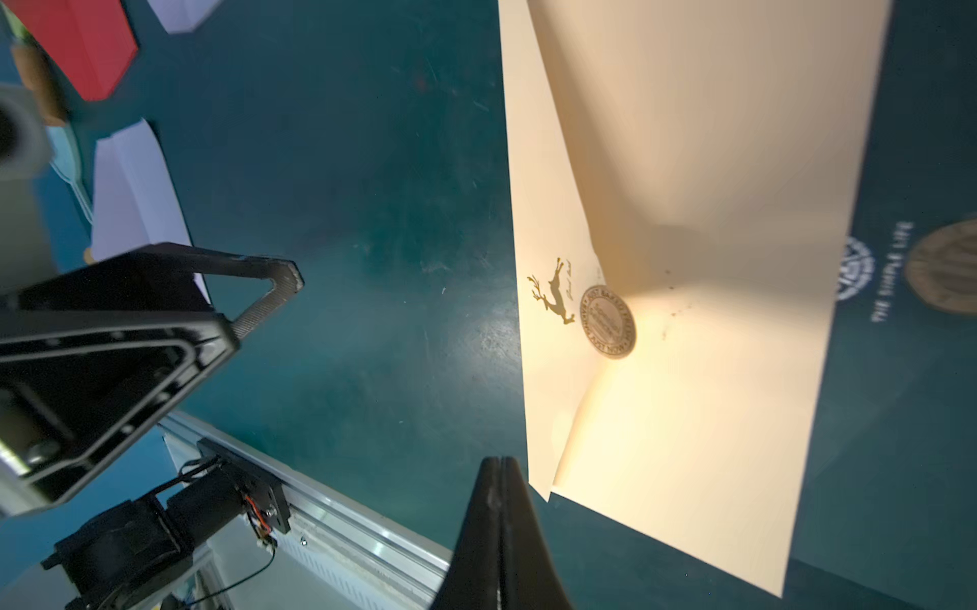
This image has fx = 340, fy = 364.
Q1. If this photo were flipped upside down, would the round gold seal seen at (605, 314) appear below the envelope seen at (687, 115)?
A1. No

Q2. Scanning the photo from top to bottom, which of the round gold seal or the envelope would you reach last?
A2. The round gold seal

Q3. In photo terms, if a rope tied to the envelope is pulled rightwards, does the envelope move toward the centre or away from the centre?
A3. Away from the centre

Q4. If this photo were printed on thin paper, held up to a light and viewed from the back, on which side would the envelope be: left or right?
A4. Left

